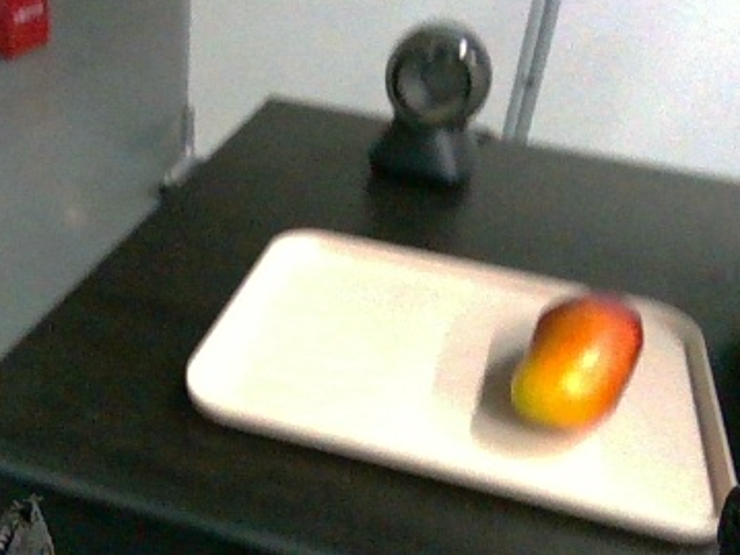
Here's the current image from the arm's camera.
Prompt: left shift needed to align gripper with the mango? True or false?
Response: false

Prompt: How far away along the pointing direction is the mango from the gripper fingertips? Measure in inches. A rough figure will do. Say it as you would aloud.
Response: twelve inches

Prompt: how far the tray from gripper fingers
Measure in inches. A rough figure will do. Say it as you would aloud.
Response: seventeen inches

